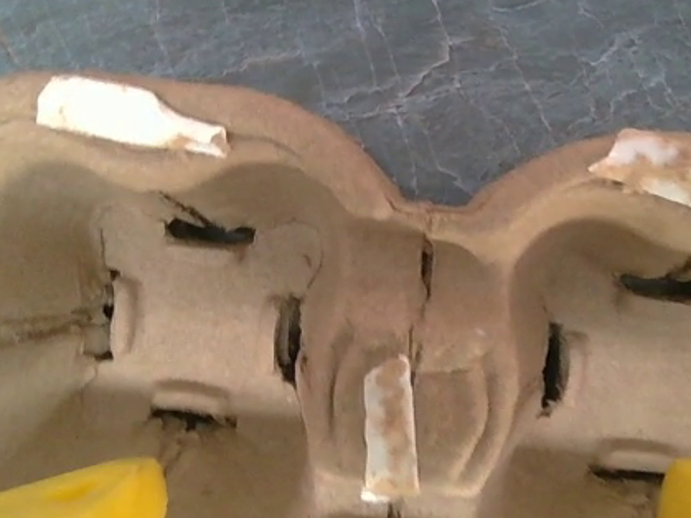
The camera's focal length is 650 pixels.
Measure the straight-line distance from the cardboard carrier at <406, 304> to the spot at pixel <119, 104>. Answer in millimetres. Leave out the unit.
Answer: 62
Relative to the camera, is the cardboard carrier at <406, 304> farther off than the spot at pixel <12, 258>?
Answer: no
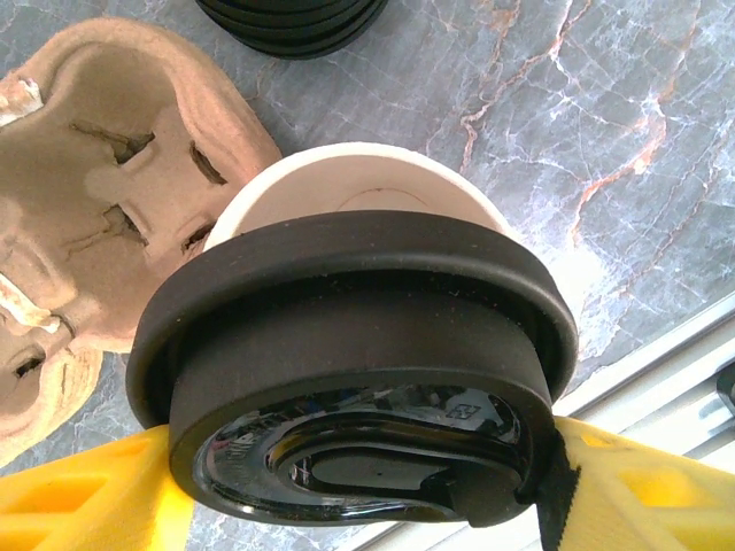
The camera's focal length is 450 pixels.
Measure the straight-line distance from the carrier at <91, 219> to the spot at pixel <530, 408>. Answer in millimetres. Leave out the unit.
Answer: 189
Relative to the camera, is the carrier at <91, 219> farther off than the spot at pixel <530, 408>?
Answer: yes
